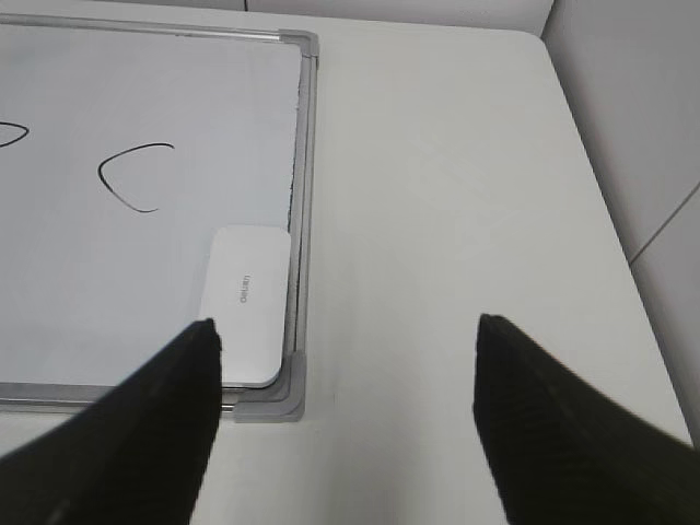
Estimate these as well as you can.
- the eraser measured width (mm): 60
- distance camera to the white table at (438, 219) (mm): 496
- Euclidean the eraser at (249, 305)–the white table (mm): 199
